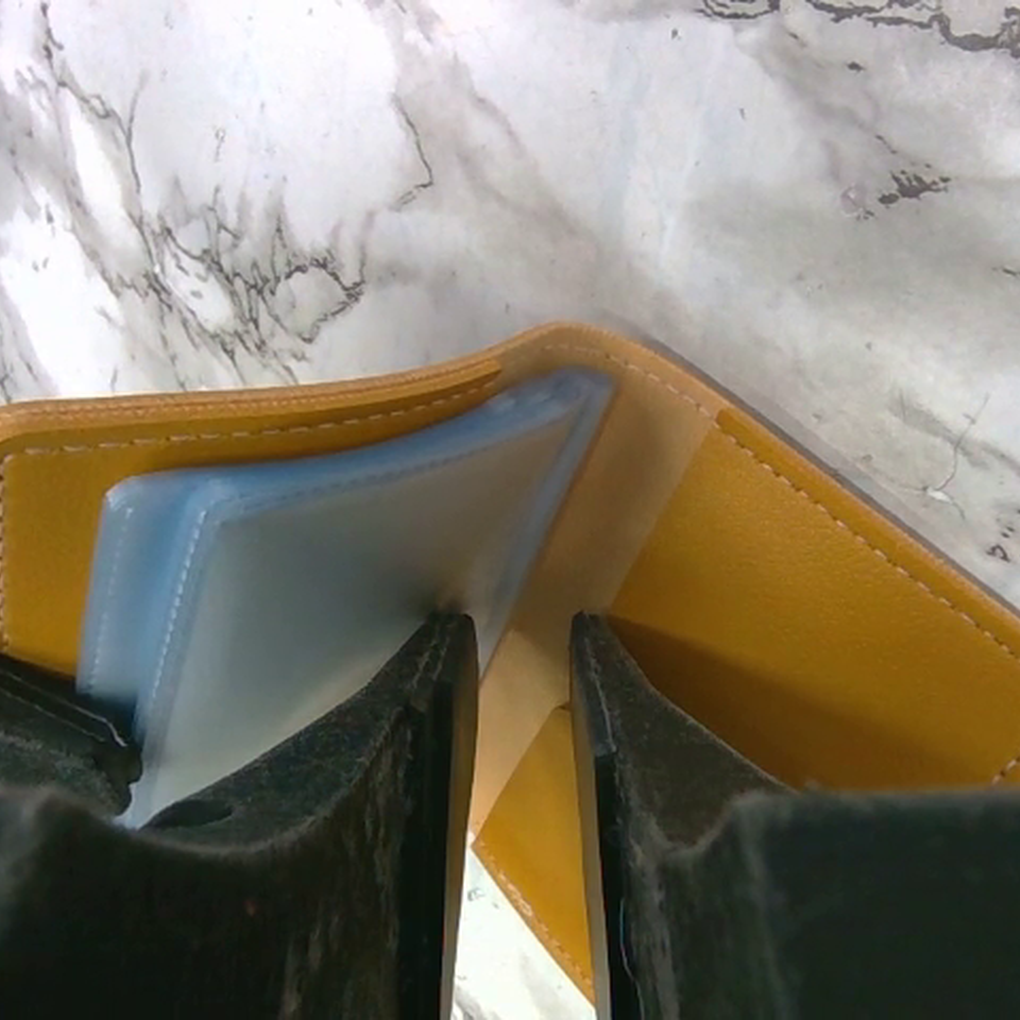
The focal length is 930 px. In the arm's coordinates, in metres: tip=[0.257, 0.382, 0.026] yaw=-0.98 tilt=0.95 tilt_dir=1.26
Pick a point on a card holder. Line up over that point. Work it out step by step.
Card holder: pixel (802, 625)
Where the gripper would land: (521, 632)
Error right in the picture ≈ 0.045 m
Error up in the picture ≈ 0.008 m
Picture right, in the arm's axes = (cos(yaw), sin(yaw)) = (cos(-0.98), sin(-0.98)) = (0.557, -0.830)
Picture up, in the arm's axes = (-sin(yaw), cos(yaw)) = (0.830, 0.557)
Move = error right * picture right + error up * picture up = 0.045 * (0.557, -0.830) + 0.008 * (0.830, 0.557) = (0.032, -0.033) m
Goal = tip + move = (0.257, 0.382) + (0.032, -0.033) = (0.289, 0.349) m
Distance to move = sqrt(0.032^2 + (-0.033)^2) = 0.046 m
Lined up before moving (within 0.02 m)? 0.046 >= 0.02, so no
